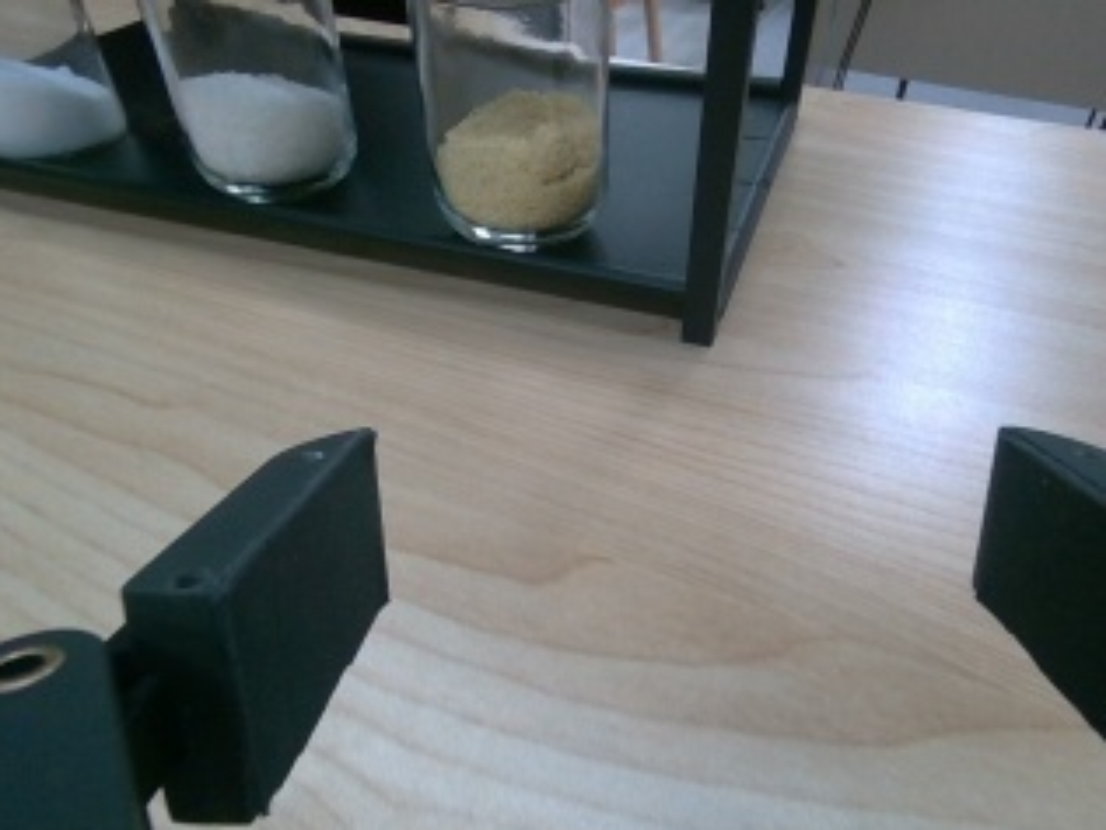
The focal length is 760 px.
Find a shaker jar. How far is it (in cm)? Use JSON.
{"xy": [512, 54], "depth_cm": 21.3}
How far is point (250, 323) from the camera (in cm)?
24.7
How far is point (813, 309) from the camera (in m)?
0.258
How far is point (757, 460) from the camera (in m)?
0.204
